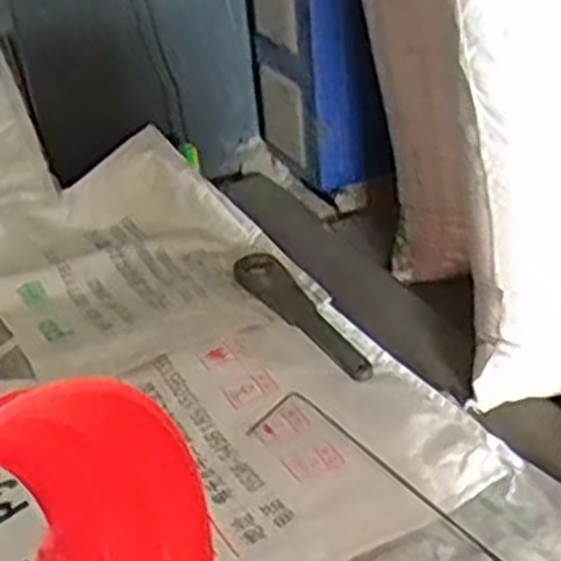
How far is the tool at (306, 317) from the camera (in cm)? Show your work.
Opposite edges: (241, 257), (372, 375)
Real size parallel to the image plane ≈ 25.0 cm
Size in the image = √((372 − 241)² + (375 − 257)²) = 176 px
Focal length ≈ 930 px
Distance from the camera = focal length × real size ÷ size in the image = 930 × 25.0 ÷ 176 = 132.1 cm
